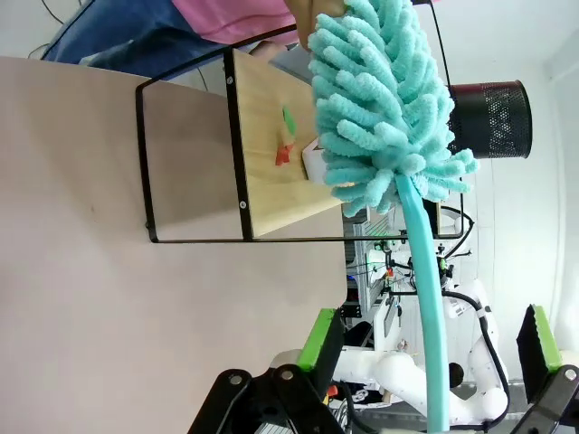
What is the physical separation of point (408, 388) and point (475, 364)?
251 mm

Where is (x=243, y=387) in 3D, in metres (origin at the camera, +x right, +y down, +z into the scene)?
(-0.016, 0.047, 0.092)

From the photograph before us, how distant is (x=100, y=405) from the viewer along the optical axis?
0.334 meters

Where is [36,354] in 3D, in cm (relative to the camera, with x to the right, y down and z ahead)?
(-27.4, 12.8, 25.0)

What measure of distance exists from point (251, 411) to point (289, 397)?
0.014 m

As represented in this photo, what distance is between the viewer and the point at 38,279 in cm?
27.0

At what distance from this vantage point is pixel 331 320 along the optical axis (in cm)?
12.8

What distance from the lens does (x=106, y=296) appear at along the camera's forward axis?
0.371m

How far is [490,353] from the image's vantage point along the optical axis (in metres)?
0.664

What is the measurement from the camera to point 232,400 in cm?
8.7

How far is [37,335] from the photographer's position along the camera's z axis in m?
0.257

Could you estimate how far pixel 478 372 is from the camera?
0.686 meters

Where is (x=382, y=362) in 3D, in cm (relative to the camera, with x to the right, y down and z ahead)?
(27.2, 40.5, 95.6)

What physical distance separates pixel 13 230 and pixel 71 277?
101 mm

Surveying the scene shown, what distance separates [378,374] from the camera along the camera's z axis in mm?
938
